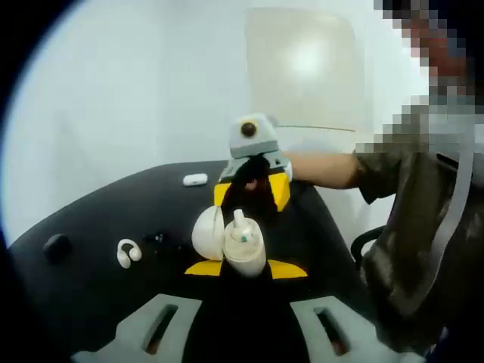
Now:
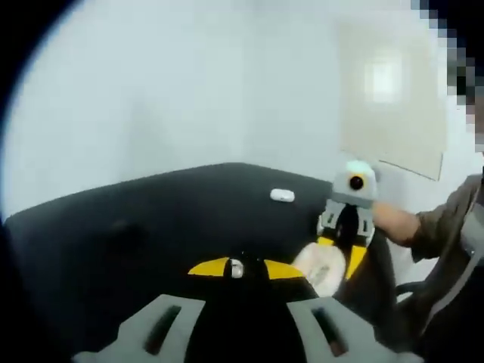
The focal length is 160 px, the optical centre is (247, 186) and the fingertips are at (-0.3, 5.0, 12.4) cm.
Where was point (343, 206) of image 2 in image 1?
[246, 159]
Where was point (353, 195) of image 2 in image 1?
[251, 143]
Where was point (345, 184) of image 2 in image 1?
[240, 135]
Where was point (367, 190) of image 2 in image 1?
[263, 132]
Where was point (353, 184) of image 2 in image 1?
[246, 131]
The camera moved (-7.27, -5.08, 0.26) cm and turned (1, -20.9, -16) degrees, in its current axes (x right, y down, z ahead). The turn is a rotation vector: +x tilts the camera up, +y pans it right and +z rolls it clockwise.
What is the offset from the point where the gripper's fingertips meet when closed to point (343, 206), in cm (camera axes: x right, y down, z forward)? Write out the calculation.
Same point in image 1: (246, 159)
Lens distortion: too large to triangulate
Depth by eye ≈ 22.5 cm
Right of the camera ≈ 15.6 cm
Down from the camera ≈ 3.1 cm
Offset = (right, down, depth) - fingertips = (15.6, 3.1, 22.5) - (-0.3, 5.0, 12.4) = (15.9, -1.9, 10.1) cm
Would closing now pinch that exact spot? no
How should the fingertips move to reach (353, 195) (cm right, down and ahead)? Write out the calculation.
Same point in image 1: (251, 143)
Lens distortion: too large to triangulate
Depth by eye ≈ 20.8 cm
Right of the camera ≈ 16.4 cm
Down from the camera ≈ 1.3 cm
Offset = (right, down, depth) - fingertips = (16.4, 1.3, 20.8) - (-0.3, 5.0, 12.4) = (16.7, -3.7, 8.4) cm
Would closing now pinch that exact spot? no
